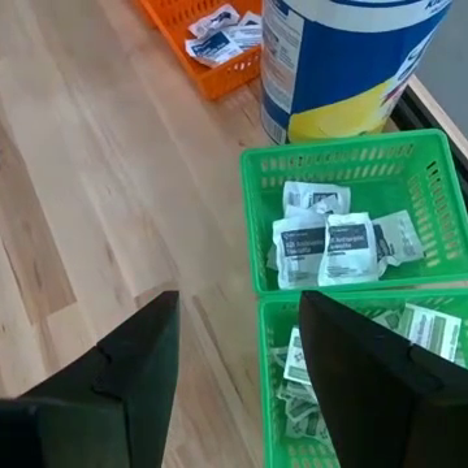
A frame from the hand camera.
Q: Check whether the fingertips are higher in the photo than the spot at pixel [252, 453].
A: yes
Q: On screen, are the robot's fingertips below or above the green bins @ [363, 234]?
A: below
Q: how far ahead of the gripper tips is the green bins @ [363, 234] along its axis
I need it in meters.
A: roughly 0.210 meters
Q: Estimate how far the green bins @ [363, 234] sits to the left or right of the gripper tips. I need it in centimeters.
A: right 11.2 centimeters
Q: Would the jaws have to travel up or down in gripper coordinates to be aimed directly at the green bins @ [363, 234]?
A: down
